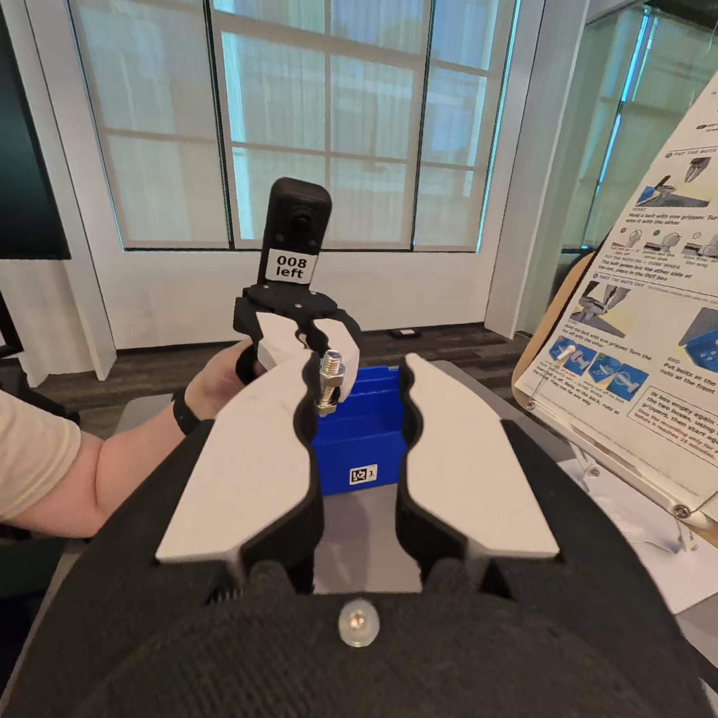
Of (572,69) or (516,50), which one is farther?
(516,50)

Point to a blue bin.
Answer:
(360, 436)

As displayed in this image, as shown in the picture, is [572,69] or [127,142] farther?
[572,69]

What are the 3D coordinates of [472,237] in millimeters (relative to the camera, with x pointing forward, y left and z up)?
(3462, -1086, 1155)

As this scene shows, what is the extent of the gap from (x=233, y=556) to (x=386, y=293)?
10.750 feet

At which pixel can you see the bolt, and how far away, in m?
[331, 364], 0.190 m

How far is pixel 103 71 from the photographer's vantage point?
2.212 m

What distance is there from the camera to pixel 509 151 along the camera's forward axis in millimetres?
3220

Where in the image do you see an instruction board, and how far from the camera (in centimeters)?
(675, 293), 37.6 centimeters

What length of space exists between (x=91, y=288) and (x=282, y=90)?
1.854m

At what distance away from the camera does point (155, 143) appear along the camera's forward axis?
2412 millimetres

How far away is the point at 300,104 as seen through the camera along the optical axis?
261.9cm

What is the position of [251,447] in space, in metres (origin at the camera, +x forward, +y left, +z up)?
(0.085, 0.026, -0.021)

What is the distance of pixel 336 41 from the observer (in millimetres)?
2558

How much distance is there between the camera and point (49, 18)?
201.3 centimetres

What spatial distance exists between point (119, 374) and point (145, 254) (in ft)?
2.798

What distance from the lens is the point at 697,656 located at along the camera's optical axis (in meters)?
0.326

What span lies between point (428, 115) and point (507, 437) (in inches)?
138.00

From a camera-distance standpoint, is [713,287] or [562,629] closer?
[562,629]

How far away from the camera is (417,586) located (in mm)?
382
